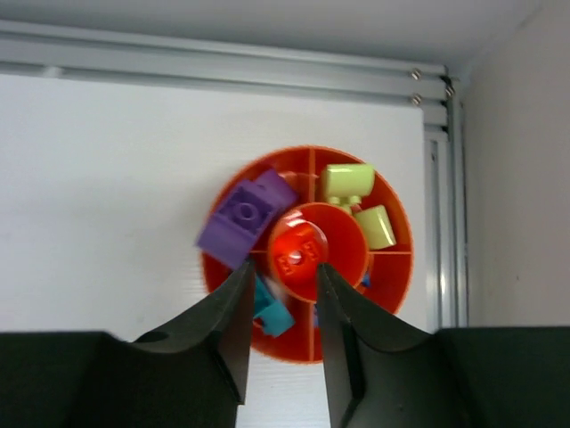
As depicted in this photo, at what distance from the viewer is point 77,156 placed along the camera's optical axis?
0.310 m

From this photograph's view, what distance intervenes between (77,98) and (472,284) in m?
0.436

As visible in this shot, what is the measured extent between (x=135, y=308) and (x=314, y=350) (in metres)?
0.168

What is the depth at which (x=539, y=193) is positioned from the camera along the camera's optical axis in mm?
300

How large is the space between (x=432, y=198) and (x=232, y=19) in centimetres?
27.5

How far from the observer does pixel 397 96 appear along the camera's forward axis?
1.257 ft

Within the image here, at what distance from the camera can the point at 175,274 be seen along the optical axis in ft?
1.026

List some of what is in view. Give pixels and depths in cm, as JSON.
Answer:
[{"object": "metal rail", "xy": [223, 72], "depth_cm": 35.5}, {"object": "red brick", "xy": [298, 251], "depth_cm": 28.0}, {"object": "orange bowl", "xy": [398, 268], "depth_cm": 26.3}, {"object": "blue-green brick", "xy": [268, 310], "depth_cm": 25.2}, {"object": "purple brick", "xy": [242, 218], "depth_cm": 22.3}]

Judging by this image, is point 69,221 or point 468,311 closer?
point 69,221

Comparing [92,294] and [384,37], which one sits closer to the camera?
[92,294]

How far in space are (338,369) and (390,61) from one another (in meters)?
0.381

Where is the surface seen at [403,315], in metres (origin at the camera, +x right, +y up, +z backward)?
(0.110, -0.095, -0.343)

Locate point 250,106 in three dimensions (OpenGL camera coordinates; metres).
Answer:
(-0.039, 0.108, -0.338)

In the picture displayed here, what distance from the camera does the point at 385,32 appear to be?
1.167ft

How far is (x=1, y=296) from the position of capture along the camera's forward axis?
0.951 feet

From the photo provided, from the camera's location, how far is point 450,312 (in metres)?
0.373

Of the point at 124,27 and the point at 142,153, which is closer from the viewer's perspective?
the point at 142,153

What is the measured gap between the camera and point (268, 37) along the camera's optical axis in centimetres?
36.2
